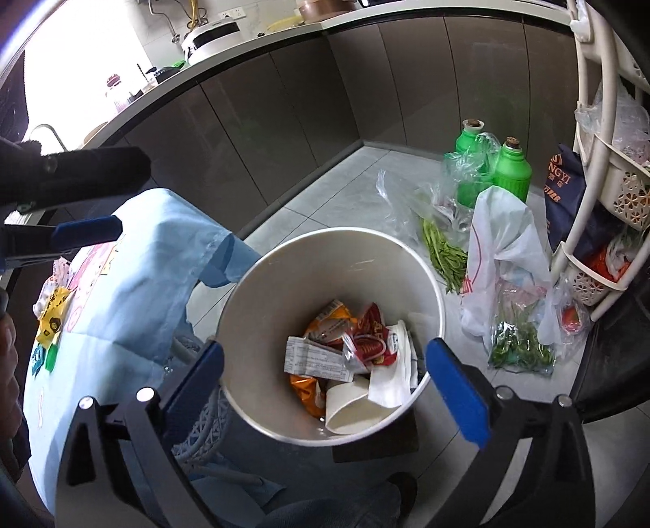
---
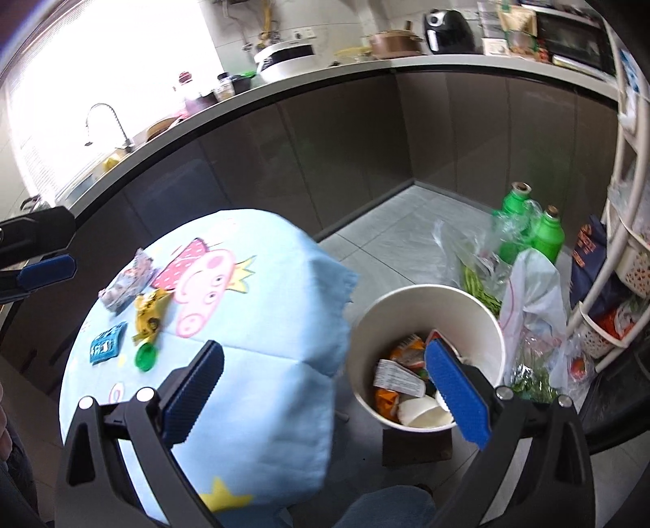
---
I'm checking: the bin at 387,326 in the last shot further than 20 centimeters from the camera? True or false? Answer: true
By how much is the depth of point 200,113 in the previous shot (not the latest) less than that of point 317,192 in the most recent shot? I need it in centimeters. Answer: 40.7 centimeters
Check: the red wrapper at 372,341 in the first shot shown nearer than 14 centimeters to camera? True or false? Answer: false
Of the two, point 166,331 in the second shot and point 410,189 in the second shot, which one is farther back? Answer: point 410,189 in the second shot
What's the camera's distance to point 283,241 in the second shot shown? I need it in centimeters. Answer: 32.3 centimeters
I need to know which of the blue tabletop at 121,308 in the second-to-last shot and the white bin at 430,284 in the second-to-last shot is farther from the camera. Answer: the white bin
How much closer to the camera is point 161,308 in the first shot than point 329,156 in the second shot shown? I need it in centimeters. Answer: 92.3 centimeters
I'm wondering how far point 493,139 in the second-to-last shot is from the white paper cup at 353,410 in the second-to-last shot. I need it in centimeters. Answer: 67.2 centimeters
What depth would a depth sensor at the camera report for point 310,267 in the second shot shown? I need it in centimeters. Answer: 27.4 centimeters
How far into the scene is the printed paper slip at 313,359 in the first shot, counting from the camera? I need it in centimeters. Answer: 27.0 centimeters
